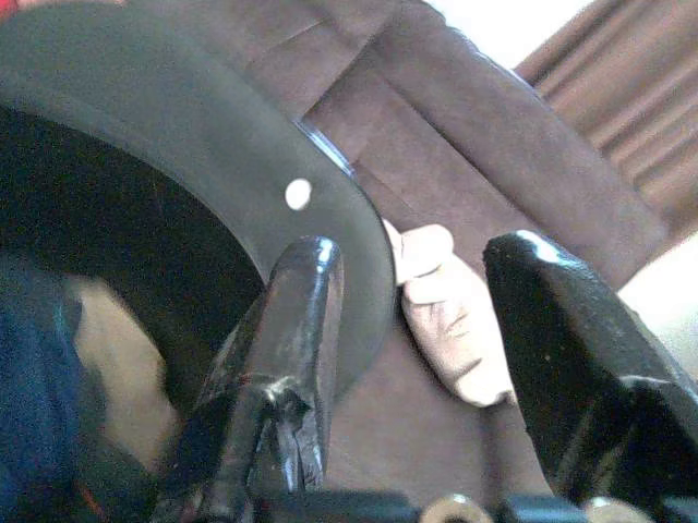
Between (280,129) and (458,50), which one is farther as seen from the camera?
(458,50)

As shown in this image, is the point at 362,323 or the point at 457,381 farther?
the point at 457,381

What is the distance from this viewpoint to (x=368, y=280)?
416 mm

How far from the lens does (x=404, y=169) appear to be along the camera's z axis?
1.038 metres

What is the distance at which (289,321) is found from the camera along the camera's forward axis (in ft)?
0.216

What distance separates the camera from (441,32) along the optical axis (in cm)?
103.2

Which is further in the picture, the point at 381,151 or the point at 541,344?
the point at 381,151

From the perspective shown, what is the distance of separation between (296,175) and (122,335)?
0.211 metres

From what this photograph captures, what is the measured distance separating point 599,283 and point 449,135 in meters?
1.031

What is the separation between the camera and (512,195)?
3.515 ft

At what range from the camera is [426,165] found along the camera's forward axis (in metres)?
1.048

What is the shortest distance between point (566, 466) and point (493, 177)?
3.497ft

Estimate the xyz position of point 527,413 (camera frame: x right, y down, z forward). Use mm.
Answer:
(31, 27, 78)

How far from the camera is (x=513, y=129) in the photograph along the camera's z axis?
41.09 inches

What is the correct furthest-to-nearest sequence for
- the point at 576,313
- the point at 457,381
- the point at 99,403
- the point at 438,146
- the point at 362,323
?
1. the point at 438,146
2. the point at 457,381
3. the point at 362,323
4. the point at 99,403
5. the point at 576,313

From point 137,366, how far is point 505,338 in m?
0.386

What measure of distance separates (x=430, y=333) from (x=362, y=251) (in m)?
0.486

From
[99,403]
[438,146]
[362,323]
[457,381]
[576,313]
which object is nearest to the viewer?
[576,313]

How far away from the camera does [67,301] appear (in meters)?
0.359

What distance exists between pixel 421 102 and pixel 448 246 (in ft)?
1.145

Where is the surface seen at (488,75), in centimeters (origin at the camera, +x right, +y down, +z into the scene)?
(32.4, -43.6, 104.4)

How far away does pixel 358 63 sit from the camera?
1.021m

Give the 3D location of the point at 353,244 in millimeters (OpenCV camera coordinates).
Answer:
(3, -14, 412)
